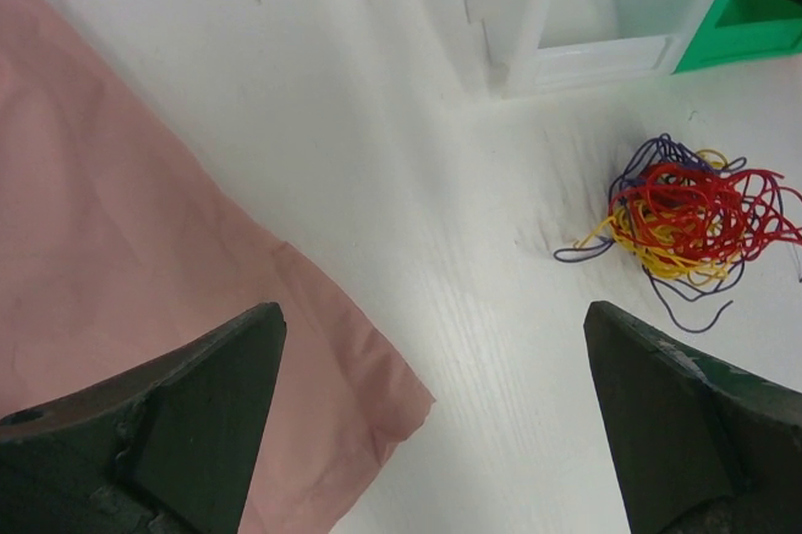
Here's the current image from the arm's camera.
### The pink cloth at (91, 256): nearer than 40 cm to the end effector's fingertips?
Yes

